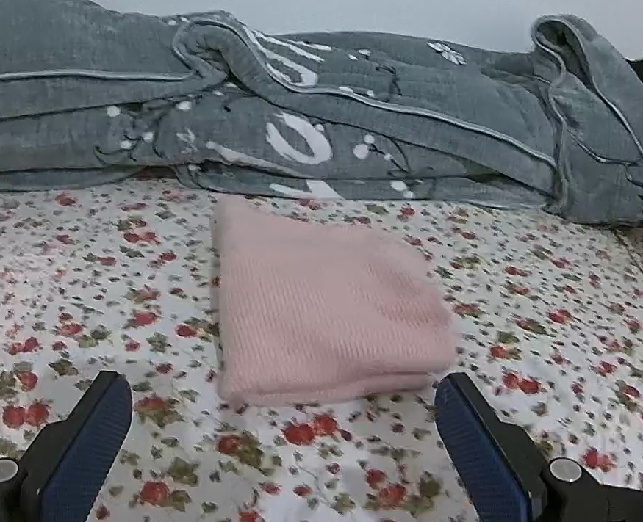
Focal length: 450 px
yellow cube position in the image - not in this picture
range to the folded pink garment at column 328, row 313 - 0.367 m
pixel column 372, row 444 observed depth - 0.318 m
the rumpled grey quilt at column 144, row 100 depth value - 0.581 m
